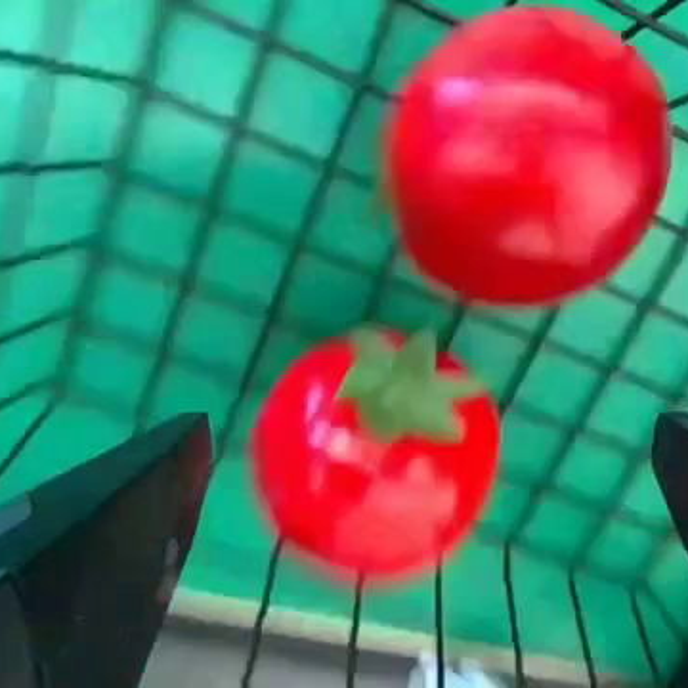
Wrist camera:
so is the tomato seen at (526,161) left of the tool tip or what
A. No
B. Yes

A

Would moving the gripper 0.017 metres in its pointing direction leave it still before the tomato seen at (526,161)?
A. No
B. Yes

B

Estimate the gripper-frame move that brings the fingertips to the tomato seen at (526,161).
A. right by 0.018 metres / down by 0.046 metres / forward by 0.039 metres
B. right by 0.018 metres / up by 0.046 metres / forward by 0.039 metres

B

